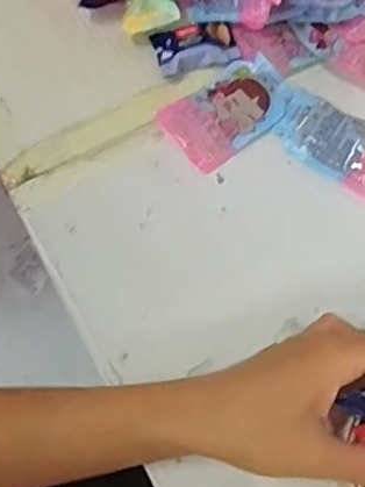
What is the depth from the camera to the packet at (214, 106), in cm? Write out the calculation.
Opposite edges: (178, 147), (281, 74)
Physical size parallel to the image plane ~ 8.4 cm
Size in the image = sqrt((281 - 178)**2 + (147 - 74)**2) = 126 px
Focal length ~ 660 px
Depth = focal length * physical size / size in the image = 660 * 8.4 / 126 = 44.0 cm
